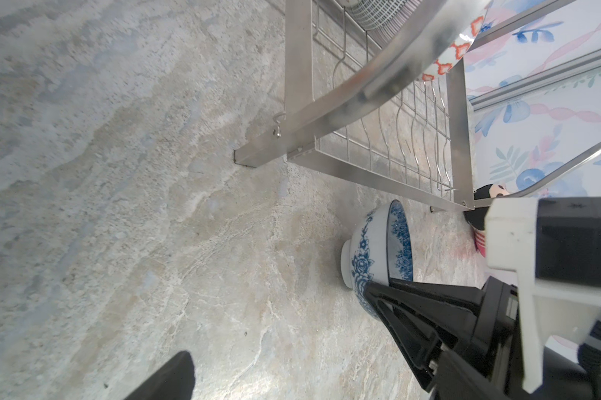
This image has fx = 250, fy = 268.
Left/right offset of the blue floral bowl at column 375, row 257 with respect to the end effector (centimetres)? right 5 centimetres
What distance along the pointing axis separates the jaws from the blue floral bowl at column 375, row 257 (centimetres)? 11 centimetres
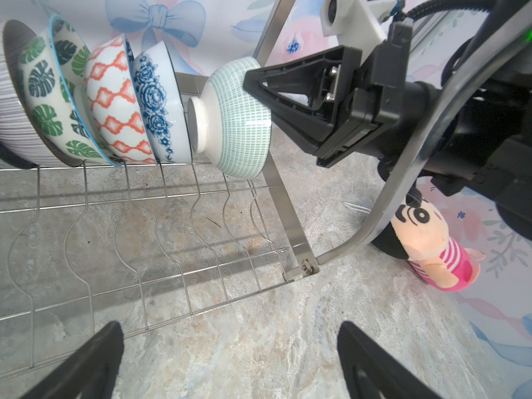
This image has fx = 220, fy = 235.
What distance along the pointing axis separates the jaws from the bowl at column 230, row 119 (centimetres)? 14 centimetres
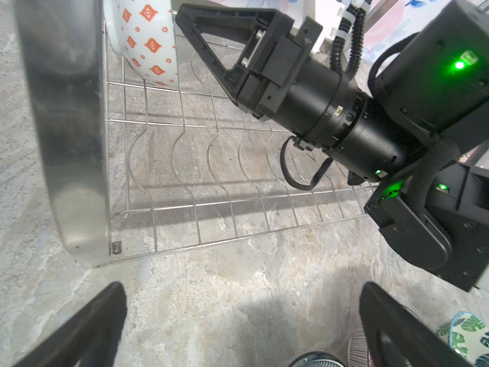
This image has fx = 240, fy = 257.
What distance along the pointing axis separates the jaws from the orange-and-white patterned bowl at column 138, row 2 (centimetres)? 17 centimetres
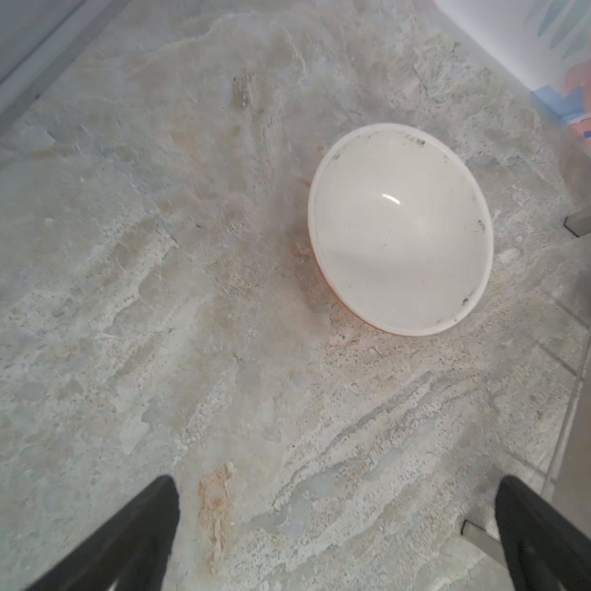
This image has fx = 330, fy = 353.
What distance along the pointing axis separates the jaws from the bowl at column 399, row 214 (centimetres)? 18 centimetres
